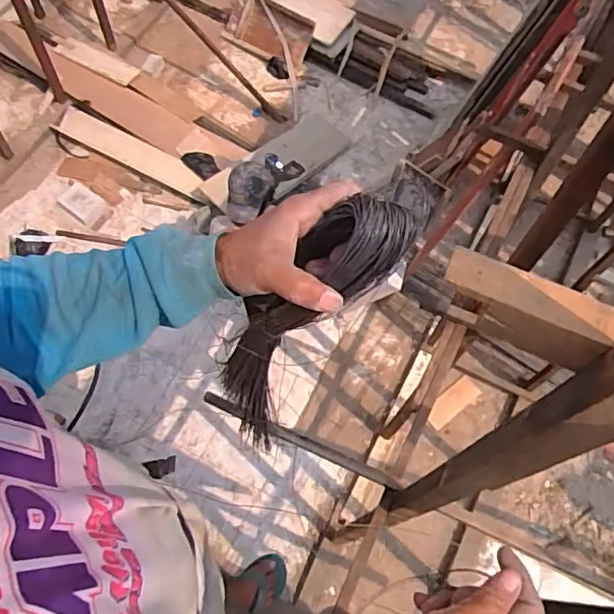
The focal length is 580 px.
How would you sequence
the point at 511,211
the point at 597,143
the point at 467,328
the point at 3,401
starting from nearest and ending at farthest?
the point at 3,401 < the point at 597,143 < the point at 467,328 < the point at 511,211

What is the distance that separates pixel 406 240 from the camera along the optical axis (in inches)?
14.67

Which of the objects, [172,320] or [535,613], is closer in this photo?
[535,613]

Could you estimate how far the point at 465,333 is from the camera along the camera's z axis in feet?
5.96

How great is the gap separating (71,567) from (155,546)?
133 millimetres

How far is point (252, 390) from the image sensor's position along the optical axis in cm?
63.7

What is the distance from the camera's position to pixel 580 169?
3.964ft

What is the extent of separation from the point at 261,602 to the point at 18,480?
1177 millimetres

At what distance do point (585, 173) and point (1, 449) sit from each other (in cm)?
119.3

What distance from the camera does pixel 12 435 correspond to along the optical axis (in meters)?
0.34

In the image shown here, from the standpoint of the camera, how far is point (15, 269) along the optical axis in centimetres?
48.3

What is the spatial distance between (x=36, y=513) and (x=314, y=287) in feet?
0.70

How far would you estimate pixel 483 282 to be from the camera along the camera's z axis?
1.931 feet

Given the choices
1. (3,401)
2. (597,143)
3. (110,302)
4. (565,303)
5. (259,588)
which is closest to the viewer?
(3,401)

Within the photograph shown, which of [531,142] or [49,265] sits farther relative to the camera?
[531,142]

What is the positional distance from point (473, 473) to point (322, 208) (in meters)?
0.64

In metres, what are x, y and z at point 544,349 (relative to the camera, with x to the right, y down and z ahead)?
(0.248, 0.045, 0.606)

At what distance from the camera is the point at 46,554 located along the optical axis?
0.31 metres

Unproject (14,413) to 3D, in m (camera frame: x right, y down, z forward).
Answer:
(-0.177, 0.064, 0.351)

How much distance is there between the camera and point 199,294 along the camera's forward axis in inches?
18.39

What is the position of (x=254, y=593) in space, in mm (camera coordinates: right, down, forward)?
(-117, 640, 1297)

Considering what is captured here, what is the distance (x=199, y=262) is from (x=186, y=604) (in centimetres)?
29.1

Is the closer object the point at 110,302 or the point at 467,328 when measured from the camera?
the point at 110,302
